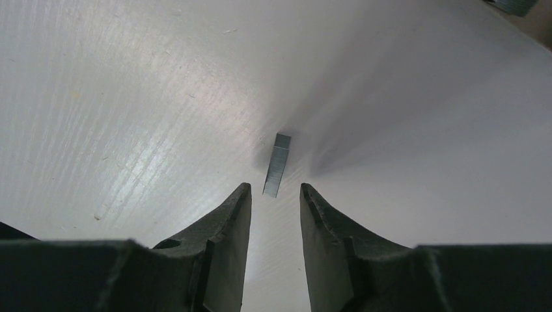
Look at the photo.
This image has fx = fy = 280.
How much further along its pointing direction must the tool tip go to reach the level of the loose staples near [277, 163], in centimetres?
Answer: 1.0
